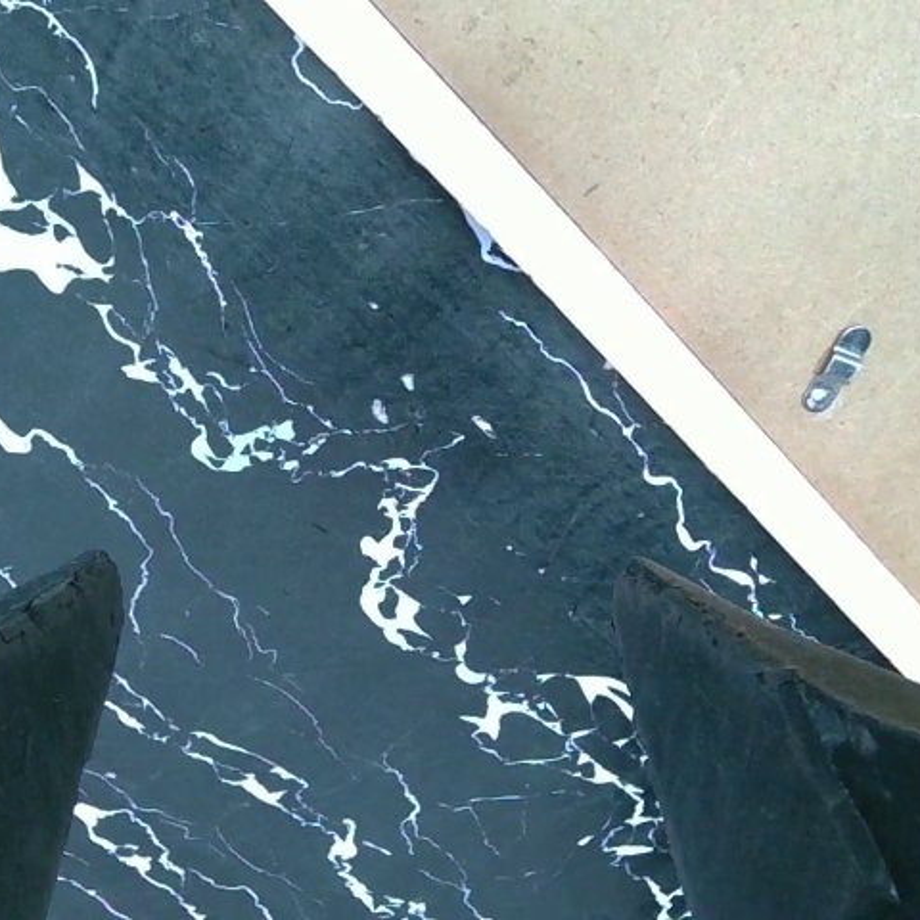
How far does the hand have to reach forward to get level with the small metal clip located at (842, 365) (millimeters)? ~70 mm
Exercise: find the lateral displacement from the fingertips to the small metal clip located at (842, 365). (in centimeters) 11.9 cm to the right
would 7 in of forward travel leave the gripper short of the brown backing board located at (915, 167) No
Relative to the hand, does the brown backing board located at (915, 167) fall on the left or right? Right
